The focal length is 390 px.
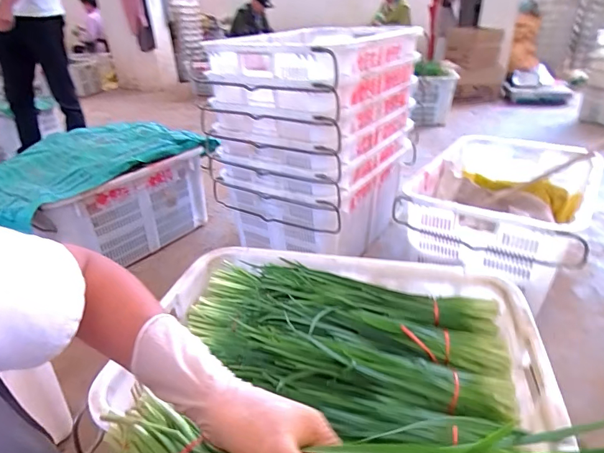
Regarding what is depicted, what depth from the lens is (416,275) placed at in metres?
0.811

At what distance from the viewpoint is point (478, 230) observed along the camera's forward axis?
1.028 meters

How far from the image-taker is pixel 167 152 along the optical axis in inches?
53.91

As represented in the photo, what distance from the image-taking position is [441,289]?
2.617ft

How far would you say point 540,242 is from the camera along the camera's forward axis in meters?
0.945

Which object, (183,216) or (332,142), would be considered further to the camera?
(183,216)

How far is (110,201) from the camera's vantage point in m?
1.241

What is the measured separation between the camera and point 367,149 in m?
1.189

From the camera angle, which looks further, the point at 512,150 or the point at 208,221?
the point at 208,221

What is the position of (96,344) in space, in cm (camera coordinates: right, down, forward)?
(-20.4, 11.7, 38.9)

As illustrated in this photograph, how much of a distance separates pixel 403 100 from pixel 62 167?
1.085m

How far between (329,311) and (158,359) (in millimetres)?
441

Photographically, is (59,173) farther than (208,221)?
No

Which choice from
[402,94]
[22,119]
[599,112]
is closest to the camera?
[402,94]

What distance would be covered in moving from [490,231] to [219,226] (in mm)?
1022

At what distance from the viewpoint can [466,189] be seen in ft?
4.719

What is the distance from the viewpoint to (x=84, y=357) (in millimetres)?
1071

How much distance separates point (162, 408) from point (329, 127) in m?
0.747

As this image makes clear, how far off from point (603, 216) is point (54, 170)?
1932mm

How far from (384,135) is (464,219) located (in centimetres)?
39.1

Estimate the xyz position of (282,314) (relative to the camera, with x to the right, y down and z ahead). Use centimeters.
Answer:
(-3.5, 15.9, 70.6)

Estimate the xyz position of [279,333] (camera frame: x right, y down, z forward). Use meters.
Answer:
(-0.039, 0.185, 0.673)

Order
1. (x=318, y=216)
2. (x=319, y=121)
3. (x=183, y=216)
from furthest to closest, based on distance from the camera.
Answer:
(x=183, y=216) > (x=318, y=216) > (x=319, y=121)
